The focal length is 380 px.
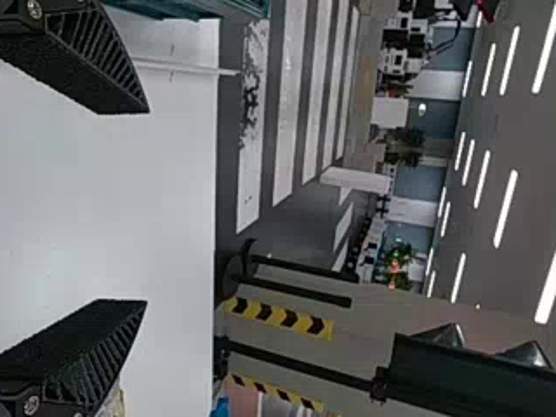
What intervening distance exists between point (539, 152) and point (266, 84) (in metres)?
4.01

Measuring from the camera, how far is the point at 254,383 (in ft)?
9.34

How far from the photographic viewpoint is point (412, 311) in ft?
9.33

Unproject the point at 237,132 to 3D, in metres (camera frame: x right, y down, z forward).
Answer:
(-0.269, -0.499, 2.485)

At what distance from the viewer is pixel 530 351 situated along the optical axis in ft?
5.60

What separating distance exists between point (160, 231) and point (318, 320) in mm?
2171

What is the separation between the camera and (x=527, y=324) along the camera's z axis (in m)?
2.75

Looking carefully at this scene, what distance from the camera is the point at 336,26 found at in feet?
14.81

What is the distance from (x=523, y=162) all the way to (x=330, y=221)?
118.11 inches

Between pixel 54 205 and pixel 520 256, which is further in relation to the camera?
pixel 520 256

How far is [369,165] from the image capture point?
755.1cm

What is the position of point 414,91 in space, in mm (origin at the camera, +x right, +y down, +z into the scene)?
(4868, -4201, 13375)

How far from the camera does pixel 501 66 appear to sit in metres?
7.97

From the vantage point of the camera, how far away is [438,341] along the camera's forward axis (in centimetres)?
173.6

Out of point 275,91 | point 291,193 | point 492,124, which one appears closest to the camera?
point 275,91

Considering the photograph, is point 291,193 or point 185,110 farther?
point 291,193

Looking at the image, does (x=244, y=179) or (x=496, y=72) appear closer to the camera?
(x=244, y=179)

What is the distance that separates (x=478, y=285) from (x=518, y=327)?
167.65 inches

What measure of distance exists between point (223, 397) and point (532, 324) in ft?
7.81

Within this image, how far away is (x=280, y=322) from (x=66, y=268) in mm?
2348

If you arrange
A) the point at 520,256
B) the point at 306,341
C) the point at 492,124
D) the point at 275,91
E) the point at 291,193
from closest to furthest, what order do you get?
1. the point at 306,341
2. the point at 275,91
3. the point at 291,193
4. the point at 520,256
5. the point at 492,124

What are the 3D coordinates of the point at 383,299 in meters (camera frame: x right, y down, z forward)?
(0.831, 0.723, 2.980)

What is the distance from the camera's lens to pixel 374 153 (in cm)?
827.2
